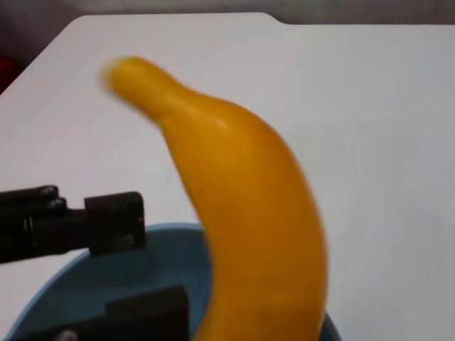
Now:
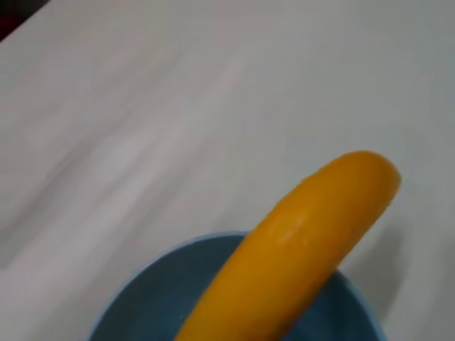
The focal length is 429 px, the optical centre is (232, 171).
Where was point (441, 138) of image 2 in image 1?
[444, 184]
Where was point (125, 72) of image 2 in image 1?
[126, 131]
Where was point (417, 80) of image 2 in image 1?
[414, 123]
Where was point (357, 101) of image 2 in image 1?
[357, 148]
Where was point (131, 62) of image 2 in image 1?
[131, 119]
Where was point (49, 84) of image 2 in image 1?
[53, 148]
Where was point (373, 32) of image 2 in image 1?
[365, 73]
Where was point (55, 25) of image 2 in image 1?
[53, 84]
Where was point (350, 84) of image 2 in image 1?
[349, 131]
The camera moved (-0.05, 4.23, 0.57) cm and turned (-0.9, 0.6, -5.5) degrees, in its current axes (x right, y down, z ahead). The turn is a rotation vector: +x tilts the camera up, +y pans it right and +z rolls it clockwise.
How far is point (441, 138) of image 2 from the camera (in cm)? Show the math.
Same point in image 1: (444, 184)
Lens distortion: small
Without the rotation = (444, 184) rotated by (0.9, -0.6, 5.5) degrees = (436, 197)
Disparity in y = 197 - 138 = 59 px
Pixels from centre = 197 - 171 = 26 px
Depth = (focal length · move down - pixels from centre · move ahead) / disparity = (429 · 4.23 - 26 · 0.57) / 59 = (1814.67 - 14.82) / 59 = 1799.85 / 59 = 30.5 cm
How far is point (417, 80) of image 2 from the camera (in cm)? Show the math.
Same point in image 1: (414, 123)
Lens distortion: small
Without the rotation = (414, 123) rotated by (0.9, -0.6, 5.5) degrees = (413, 134)
Disparity in y = 134 - 80 = 54 px
Pixels from centre = 134 - 171 = -37 px
Depth = (focal length · move down - pixels from centre · move ahead) / disparity = (429 · 4.23 - (-37) · 0.57) / 54 = (1814.67 - (-21.09)) / 54 = 1835.76 / 54 = 34.0 cm
